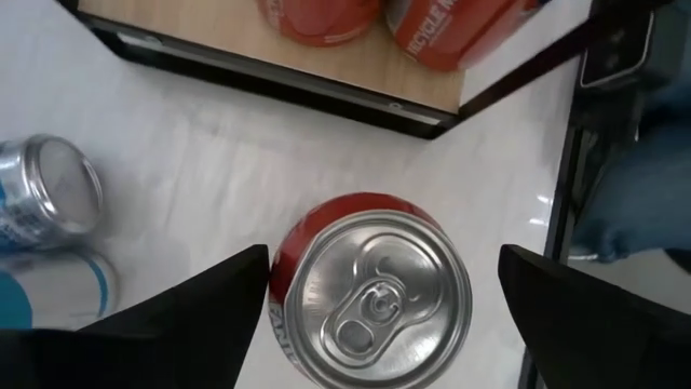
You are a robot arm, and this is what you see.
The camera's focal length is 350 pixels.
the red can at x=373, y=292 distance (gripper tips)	0.6 inches.
